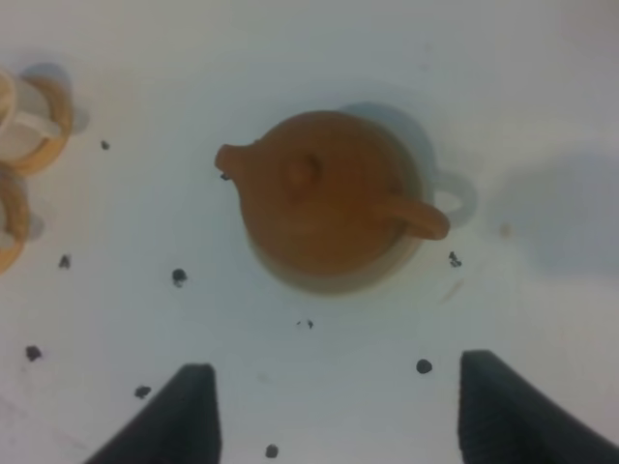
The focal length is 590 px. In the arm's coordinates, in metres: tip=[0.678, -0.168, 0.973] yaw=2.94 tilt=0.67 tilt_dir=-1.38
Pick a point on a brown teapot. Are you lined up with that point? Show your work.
Brown teapot: pixel (325, 207)
Spot straight below the gripper: (415, 369)
Offset right in the picture ≈ -0.033 m
Offset up in the picture ≈ 0.075 m
Picture right, in the arm's axes = (cos(yaw), sin(yaw)) = (cos(2.94), sin(2.94)) = (-0.980, 0.200)
Picture up, in the arm's axes = (-sin(yaw), cos(yaw)) = (-0.200, -0.980)
Move = offset right × picture right + offset up × picture up = -0.033 × (-0.980, 0.200) + 0.075 × (-0.200, -0.980) = (0.017, -0.080) m
Target = tip + move = (0.678, -0.168) + (0.017, -0.080) = (0.695, -0.248) m
Distance to move = √(0.017² + (-0.080)²) = 0.082 m
Lined up (within 0.02 m)? 0.082 ≥ 0.02, so no
